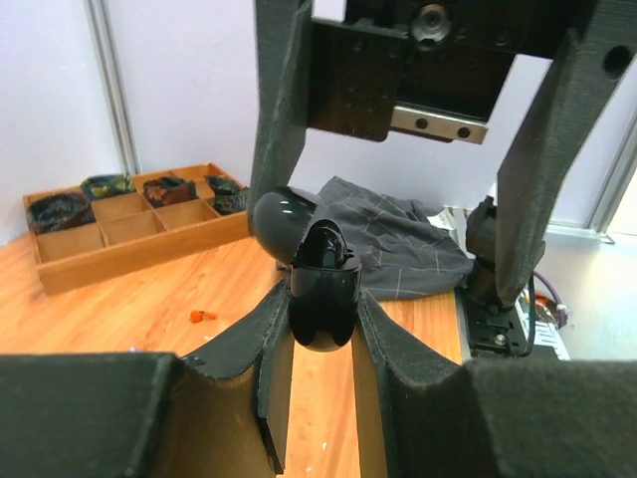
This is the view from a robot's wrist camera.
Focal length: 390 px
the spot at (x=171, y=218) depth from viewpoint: 66.4 centimetres
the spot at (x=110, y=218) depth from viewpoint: 67.1 centimetres
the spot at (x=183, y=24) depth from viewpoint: 74.9 centimetres
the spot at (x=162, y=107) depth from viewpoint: 83.9 centimetres
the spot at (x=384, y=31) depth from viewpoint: 15.5 centimetres
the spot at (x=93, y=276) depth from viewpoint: 54.2 centimetres
